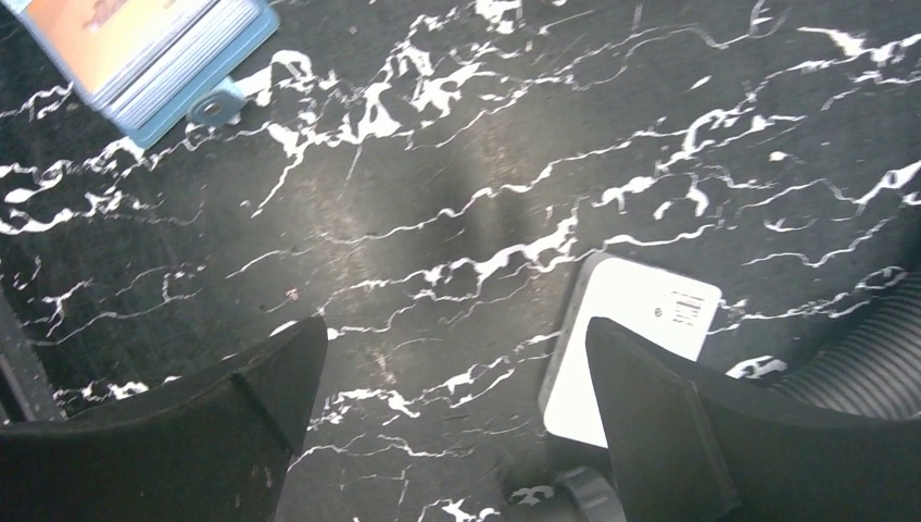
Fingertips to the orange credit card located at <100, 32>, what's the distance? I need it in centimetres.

23.2

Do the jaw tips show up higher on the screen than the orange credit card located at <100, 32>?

no

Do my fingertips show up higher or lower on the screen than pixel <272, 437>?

higher

